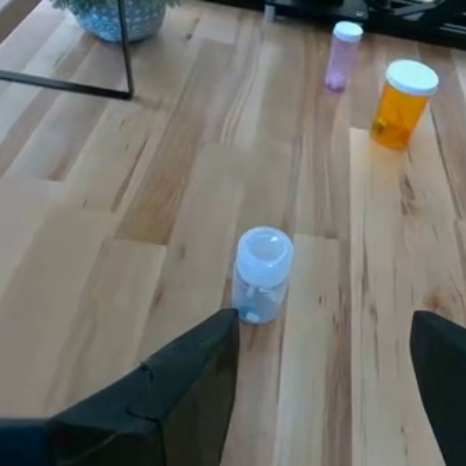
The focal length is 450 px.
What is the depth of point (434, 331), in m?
0.091
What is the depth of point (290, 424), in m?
0.265
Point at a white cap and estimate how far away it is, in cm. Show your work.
Location: (411, 77)
Edges: (388, 66), (436, 89)
Span in pixels = √((436 - 388)² + (89 - 66)²) = 53 px
Physical span ≈ 4.7 cm
Distance = focal length × physical span / span in pixels = 450 × 4.7 / 53 = 39.9 cm
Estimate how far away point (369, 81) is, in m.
0.500
